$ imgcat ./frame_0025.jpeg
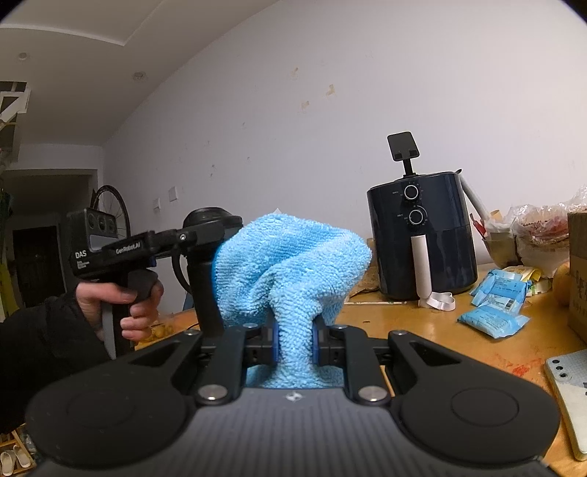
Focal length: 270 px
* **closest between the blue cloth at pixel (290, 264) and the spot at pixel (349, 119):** the blue cloth at pixel (290, 264)
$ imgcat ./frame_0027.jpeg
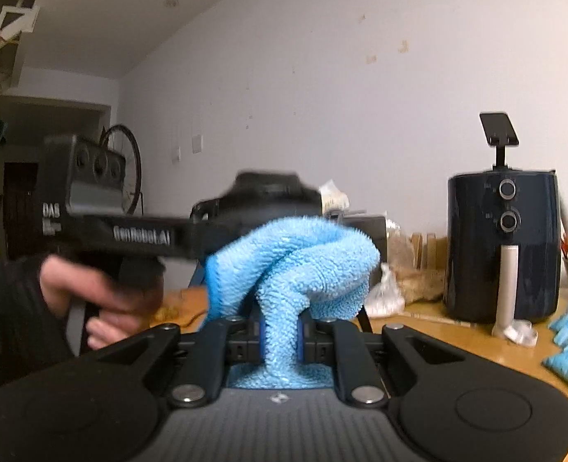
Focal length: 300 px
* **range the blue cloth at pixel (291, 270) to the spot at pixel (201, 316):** 0.60m
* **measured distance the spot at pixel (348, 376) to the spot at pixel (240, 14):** 1.86m
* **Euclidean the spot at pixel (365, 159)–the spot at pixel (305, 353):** 1.07m
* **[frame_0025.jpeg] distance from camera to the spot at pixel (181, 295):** 1.76m
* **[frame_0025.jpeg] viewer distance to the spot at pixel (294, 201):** 1.24m
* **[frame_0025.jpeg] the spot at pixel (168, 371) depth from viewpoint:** 0.06m
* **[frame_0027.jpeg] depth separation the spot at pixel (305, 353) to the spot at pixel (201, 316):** 0.56m
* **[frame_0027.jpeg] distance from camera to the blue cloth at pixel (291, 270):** 0.11m
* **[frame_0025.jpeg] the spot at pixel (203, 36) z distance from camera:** 1.34m
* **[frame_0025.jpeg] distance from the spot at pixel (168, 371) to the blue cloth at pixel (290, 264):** 0.07m
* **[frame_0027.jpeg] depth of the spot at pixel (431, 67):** 0.88m
